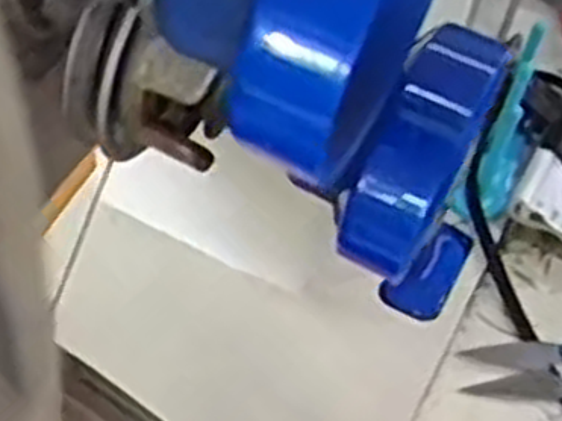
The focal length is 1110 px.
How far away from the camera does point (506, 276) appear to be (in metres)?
0.51

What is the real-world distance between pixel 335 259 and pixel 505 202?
0.08 m

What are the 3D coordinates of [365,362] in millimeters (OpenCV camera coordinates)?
(36, 65, 470)

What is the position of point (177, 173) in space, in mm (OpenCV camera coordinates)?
(-47, -17, 505)

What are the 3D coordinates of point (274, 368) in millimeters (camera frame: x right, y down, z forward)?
(-3, 67, 468)

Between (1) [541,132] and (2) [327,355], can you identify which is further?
(1) [541,132]

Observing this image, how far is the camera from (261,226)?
0.49 m

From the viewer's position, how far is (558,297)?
505mm

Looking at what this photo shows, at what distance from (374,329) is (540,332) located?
7.3 cm

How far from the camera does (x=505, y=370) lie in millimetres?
477

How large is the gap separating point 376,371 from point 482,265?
76 mm

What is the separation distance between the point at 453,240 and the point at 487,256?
0.02 meters

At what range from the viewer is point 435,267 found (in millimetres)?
507

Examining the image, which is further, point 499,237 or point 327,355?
point 499,237

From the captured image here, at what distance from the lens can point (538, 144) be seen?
54.3 centimetres

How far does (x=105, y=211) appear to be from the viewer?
1.664 ft

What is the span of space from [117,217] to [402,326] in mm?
137

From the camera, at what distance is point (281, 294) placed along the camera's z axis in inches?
19.17

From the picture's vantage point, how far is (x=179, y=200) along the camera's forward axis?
1.659 ft

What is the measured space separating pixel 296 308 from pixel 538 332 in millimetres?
107
